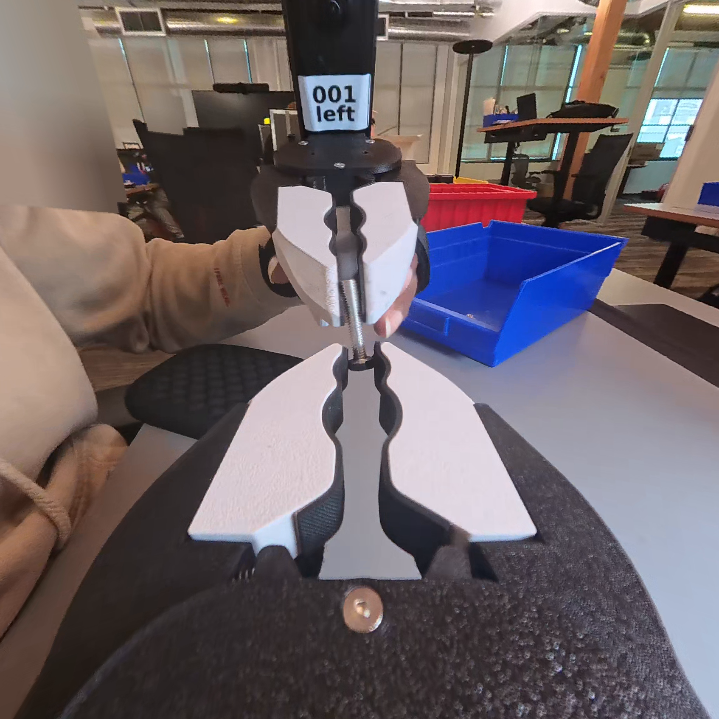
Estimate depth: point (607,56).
~342.0 centimetres.
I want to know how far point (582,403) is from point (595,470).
~8.8 centimetres.
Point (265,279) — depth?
~30.2 centimetres.
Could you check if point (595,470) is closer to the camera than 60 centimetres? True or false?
True.
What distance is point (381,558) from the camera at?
~19.9 centimetres.
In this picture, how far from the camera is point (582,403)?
~32.2 centimetres.
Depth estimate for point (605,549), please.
~6.0 centimetres.
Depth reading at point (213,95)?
~486.6 centimetres.
